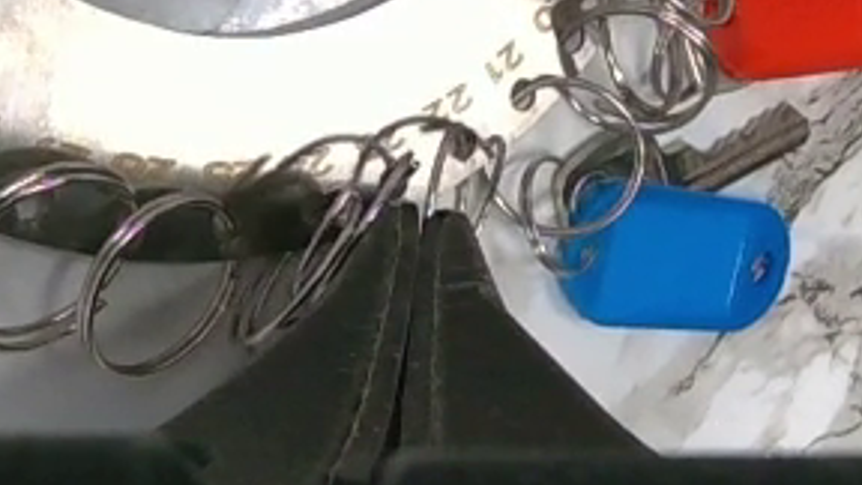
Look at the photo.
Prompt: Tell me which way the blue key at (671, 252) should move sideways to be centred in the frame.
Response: left

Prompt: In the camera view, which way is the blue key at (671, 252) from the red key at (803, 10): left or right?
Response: left

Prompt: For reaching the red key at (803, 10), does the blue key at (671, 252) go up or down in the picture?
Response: up

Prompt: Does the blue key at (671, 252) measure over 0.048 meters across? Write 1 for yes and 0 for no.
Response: 0

